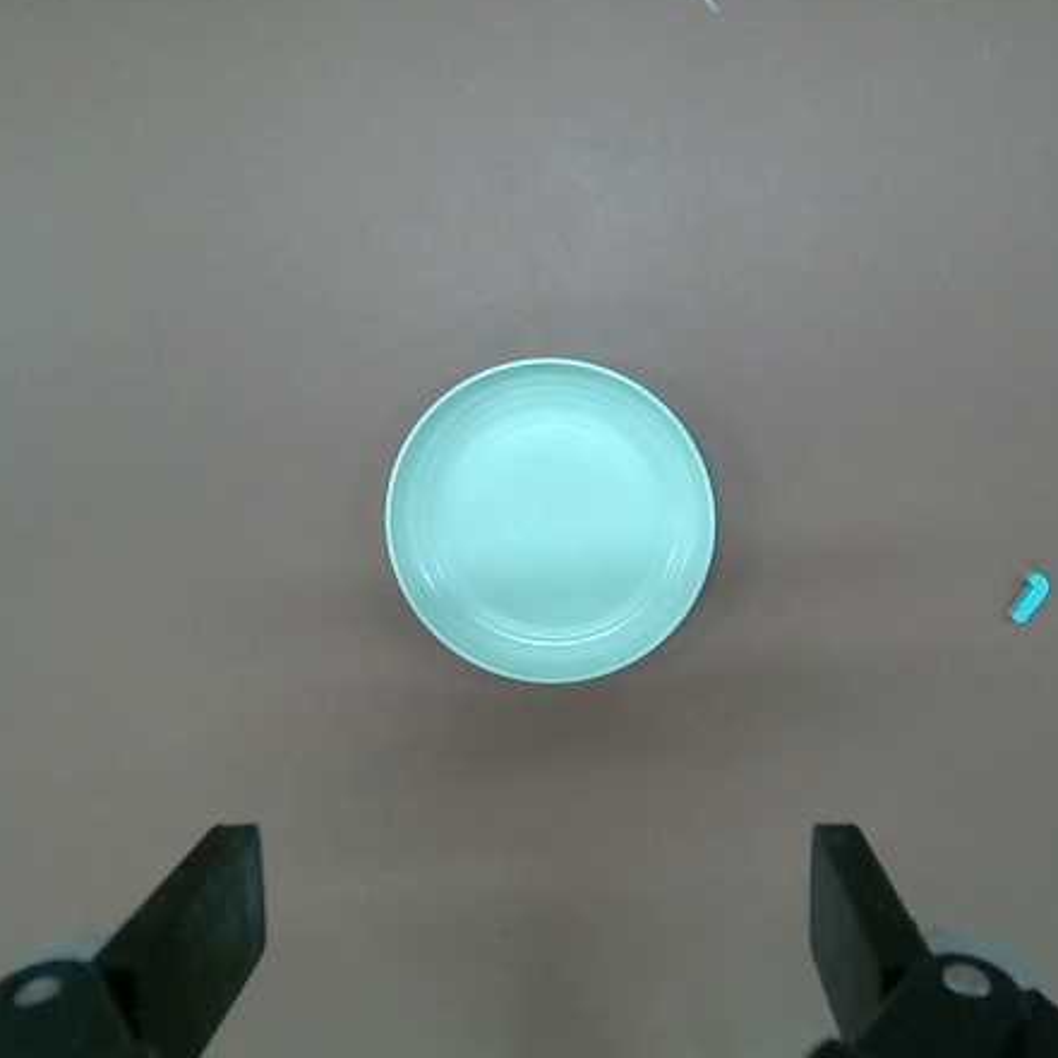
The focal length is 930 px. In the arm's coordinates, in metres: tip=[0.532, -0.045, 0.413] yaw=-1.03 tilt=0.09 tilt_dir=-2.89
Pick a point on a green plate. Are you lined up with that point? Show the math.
Green plate: at (550, 493)
Spot straight below the gripper: (597, 478)
Error right in the picture: about -0.029 m
Error up in the picture: about -0.008 m
Picture right, in the arm's axes = (cos(yaw), sin(yaw)) = (cos(-1.03), sin(-1.03)) = (0.515, -0.857)
Picture up, in the arm's axes = (-sin(yaw), cos(yaw)) = (0.857, 0.515)
Move = error right * picture right + error up * picture up = -0.029 * (0.515, -0.857) + (-0.008) * (0.857, 0.515) = (-0.022, 0.021) m
Goal = tip + move = (0.532, -0.045) + (-0.022, 0.021) = (0.510, -0.024) m
Length of the move = sqrt((-0.022)^2 + 0.021^2) = 0.030 m
Lined up (within 0.02 m)? 0.030 >= 0.02, so no
